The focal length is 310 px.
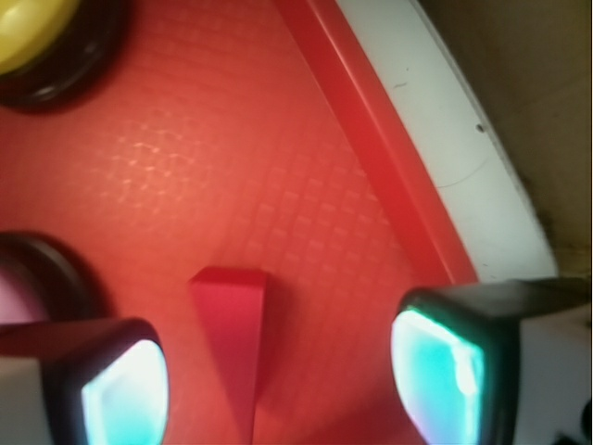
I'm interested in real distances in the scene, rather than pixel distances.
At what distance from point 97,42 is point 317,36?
3.69 inches

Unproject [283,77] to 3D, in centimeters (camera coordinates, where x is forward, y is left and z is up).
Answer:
(12.9, -0.1, 6.4)

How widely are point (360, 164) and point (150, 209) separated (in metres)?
0.091

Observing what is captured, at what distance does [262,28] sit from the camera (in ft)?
0.424

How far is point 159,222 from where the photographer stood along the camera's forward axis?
0.424ft

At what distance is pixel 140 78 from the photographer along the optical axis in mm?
129

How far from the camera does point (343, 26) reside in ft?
0.365

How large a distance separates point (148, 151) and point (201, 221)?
0.124 feet

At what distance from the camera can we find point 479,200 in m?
0.130

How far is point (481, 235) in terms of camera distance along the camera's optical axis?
5.11 inches

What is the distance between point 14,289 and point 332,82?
144mm

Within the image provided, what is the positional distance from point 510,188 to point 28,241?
0.211 metres

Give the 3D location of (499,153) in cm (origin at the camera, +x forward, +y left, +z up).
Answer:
(13.0, -9.7, 3.3)

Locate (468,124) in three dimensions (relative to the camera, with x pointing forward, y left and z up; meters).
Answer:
(0.130, -0.083, 0.045)

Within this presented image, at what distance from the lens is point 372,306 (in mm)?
129

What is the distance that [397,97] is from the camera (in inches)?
5.06

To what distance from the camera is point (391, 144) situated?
11.2 cm

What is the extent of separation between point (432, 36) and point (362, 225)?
91 millimetres
